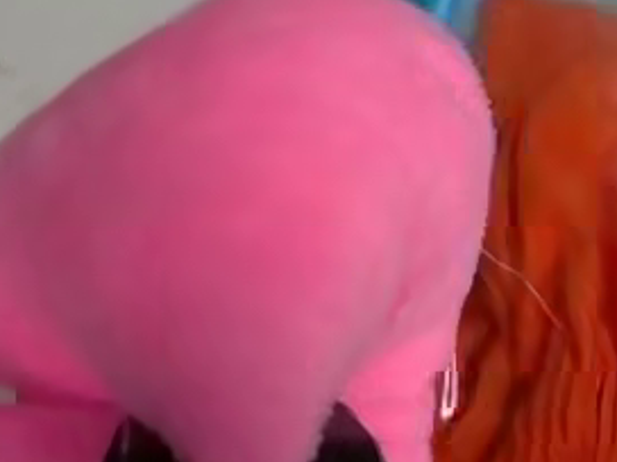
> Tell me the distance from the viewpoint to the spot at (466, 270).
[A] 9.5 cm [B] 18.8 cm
A
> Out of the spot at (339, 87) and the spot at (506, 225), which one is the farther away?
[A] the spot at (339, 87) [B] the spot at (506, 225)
B
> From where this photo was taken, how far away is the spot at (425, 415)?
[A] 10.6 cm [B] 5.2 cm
A
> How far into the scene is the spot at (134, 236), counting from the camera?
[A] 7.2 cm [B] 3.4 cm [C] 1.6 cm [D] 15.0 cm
A
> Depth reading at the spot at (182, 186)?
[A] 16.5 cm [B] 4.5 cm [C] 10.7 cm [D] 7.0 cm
D
